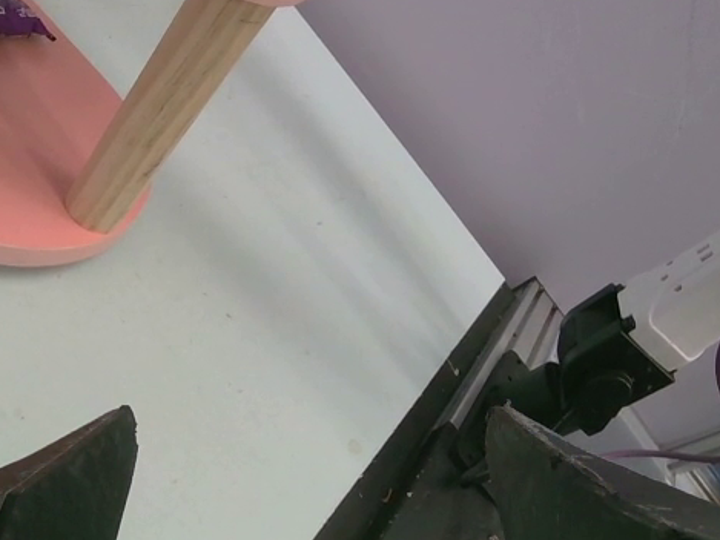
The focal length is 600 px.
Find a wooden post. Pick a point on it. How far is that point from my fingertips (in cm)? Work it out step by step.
Where the fingertips would meet: pixel (307, 421), depth ≈ 14.9 cm
Wooden post: pixel (215, 23), depth ≈ 22.9 cm
Forward = object depth - fingertip depth = 22.9 - 14.9 = 8.0 cm
Right of the fingertips ≈ -3.6 cm
Down from the fingertips ≈ -14.3 cm
Distance = √(forward² + right² + down²) = √(8.0² + (-3.6)² + (-14.3)²) = 16.8 cm
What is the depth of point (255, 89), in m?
0.558
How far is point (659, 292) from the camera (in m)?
0.418
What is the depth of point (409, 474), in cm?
43.6
